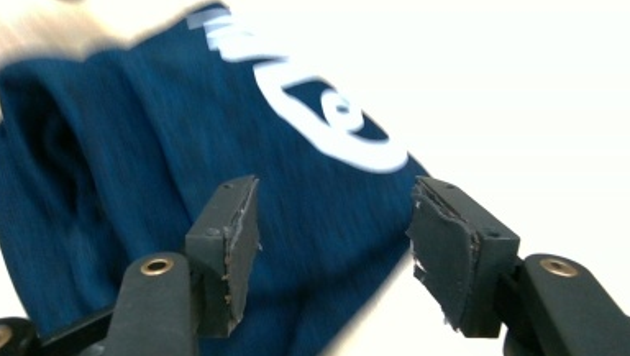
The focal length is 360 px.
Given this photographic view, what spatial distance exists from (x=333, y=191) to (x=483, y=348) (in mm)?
97

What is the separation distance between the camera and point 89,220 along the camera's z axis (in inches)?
7.29

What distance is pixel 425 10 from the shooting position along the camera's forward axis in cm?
28.5

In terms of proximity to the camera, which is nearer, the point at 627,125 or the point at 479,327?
the point at 479,327

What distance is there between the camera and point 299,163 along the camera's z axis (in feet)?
0.619

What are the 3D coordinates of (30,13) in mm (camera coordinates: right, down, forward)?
(-241, -139, 293)

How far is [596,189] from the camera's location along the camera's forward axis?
198 mm

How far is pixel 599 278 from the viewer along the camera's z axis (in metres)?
0.174

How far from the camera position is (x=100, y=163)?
0.182 metres

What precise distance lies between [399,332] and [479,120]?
0.139 metres

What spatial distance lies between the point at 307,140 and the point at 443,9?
181 millimetres

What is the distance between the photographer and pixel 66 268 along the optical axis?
175 millimetres

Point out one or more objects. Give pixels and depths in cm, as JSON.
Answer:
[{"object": "blurred cloth", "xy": [159, 150], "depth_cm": 19.1}]

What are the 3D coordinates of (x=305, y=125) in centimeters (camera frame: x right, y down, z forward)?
(-0.5, -2.9, 19.7)

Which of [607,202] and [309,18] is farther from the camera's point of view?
[309,18]

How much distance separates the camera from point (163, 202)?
0.183m

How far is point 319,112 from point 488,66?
0.133m

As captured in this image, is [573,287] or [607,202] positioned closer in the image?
[573,287]
